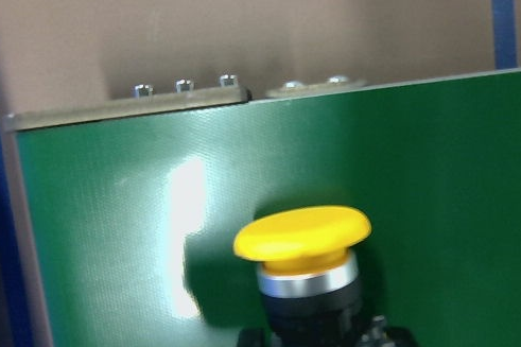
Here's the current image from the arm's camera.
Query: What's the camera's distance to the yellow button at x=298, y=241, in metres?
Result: Looks like 0.138 m.
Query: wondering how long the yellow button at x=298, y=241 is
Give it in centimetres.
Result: It measures roughly 4.1 cm.
